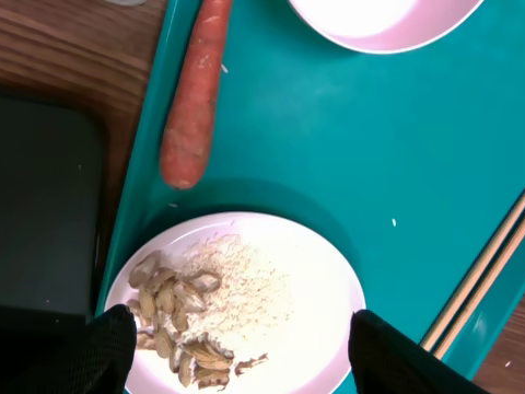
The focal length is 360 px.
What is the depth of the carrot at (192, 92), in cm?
20.2
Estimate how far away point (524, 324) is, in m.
0.30
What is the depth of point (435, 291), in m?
0.28
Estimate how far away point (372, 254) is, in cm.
26.3
